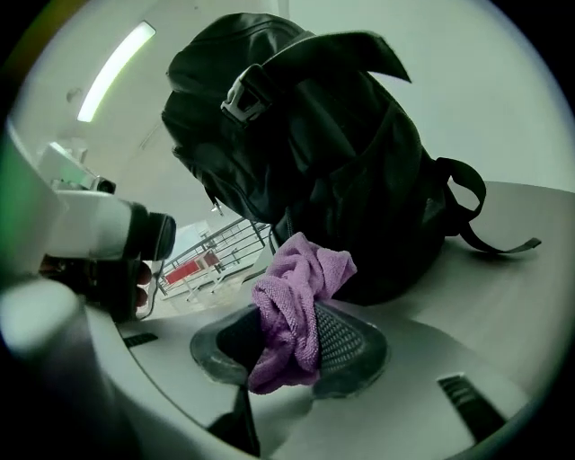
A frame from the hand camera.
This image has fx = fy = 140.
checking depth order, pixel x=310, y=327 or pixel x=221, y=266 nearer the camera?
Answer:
pixel x=310, y=327
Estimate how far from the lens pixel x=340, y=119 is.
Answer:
9.4 cm
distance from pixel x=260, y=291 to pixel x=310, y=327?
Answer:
4.2 cm
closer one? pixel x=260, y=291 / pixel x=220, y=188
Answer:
pixel x=260, y=291
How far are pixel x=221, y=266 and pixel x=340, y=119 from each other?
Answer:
387.1 cm
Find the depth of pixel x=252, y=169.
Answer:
14.3 cm
